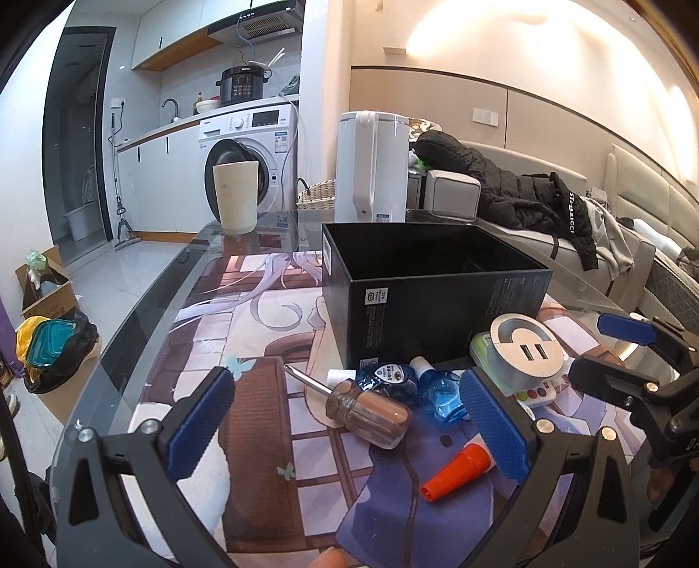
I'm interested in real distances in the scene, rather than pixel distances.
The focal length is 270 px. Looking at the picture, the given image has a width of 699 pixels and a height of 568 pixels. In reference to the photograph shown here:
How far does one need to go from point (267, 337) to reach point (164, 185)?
1.933 meters

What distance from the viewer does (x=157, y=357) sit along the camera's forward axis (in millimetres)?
174

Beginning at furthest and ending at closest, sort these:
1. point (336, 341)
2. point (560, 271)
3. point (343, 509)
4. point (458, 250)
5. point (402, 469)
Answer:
point (560, 271) > point (458, 250) > point (336, 341) > point (402, 469) > point (343, 509)

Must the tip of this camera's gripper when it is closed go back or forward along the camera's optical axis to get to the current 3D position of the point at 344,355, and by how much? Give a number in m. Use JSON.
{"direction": "forward", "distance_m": 0.042}

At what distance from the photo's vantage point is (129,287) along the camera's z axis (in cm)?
114.8

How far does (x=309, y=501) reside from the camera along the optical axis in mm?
99

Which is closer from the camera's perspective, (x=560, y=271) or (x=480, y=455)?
(x=480, y=455)

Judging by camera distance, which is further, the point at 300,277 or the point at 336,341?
the point at 300,277

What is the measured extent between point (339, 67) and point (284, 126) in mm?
530

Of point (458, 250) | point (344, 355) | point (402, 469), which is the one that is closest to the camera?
point (402, 469)

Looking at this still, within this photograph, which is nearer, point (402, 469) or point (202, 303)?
point (402, 469)

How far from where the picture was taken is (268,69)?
3.774 feet

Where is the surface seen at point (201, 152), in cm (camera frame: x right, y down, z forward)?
(-83.0, -78.1, 120.3)

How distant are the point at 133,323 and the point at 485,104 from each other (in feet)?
6.298

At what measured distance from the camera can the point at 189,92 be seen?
4.919ft

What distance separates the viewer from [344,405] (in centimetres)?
13.1

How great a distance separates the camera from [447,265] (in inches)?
11.22

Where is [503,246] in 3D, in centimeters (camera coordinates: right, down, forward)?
(15.2, -4.3, 22.9)

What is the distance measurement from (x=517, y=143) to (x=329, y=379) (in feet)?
6.128

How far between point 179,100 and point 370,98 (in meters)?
1.677

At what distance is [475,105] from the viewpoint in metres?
1.254

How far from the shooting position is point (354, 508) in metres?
0.097

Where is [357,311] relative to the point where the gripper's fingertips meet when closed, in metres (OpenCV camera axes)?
(0.005, -0.023, 0.018)

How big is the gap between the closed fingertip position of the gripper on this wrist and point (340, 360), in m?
0.062

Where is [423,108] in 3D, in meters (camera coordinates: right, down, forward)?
(0.472, -1.136, 1.348)

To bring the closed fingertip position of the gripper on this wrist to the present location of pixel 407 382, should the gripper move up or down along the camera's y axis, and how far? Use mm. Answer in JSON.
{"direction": "down", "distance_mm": 20}

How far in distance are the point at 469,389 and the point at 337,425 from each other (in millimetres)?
80
